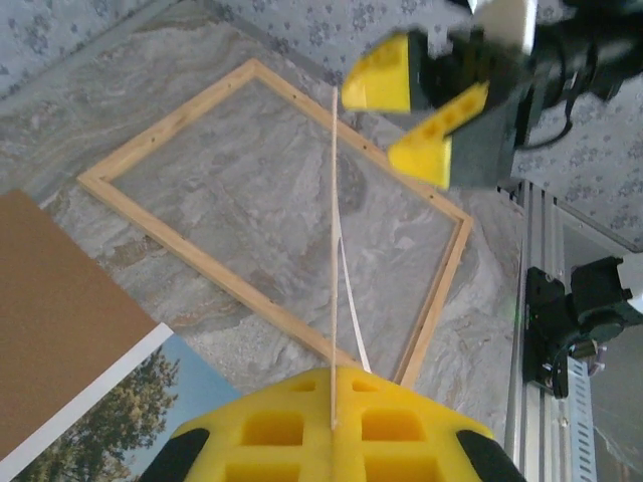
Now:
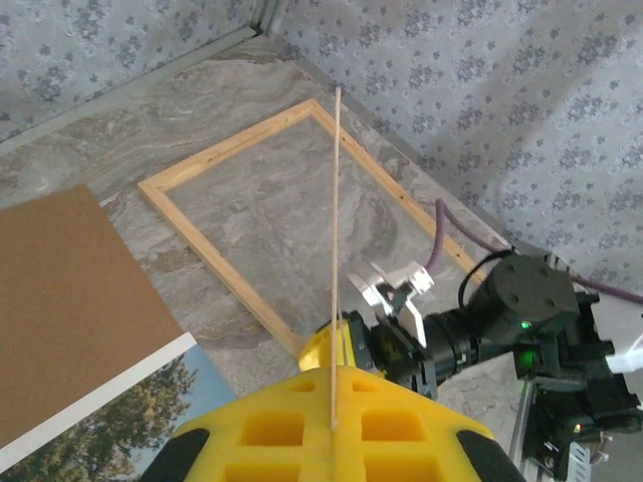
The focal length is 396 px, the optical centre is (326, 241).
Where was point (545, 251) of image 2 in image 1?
[518, 179]
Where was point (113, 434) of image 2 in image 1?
[100, 440]
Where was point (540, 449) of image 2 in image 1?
[539, 371]
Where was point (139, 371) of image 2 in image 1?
[116, 371]
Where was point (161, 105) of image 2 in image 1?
[88, 90]
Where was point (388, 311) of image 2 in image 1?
moved
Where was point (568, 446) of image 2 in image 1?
[565, 362]
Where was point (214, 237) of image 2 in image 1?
[173, 220]
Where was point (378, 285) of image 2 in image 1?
moved
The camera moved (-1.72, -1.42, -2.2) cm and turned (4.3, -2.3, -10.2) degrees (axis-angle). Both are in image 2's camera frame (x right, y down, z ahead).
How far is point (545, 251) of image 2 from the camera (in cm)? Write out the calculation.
Same point in image 1: (518, 179)
Lens distortion: small
Corrected for the turn = (518, 179) rotated by (-4.3, 2.3, 10.2) degrees = (542, 245)
Disparity in y = 245 - 251 = -6 px, too small to triangulate
Depth by eye: about 79.6 cm
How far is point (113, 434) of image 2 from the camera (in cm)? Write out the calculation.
Same point in image 1: (100, 440)
Lens distortion: small
Corrected for the turn = (100, 440) rotated by (-4.3, 2.3, 10.2) degrees = (78, 430)
Disparity in x = 78 - 113 = -35 px
Pixels from centre = 78 - 326 = -248 px
Depth = (focal length * move right - pixels from centre * move ahead) / disparity = (396 * (-1.72) - (-248) * (-2.2)) / (-35) = (-681.12 - 545.6) / (-35) = -1226.72 / (-35) = 35.0 cm
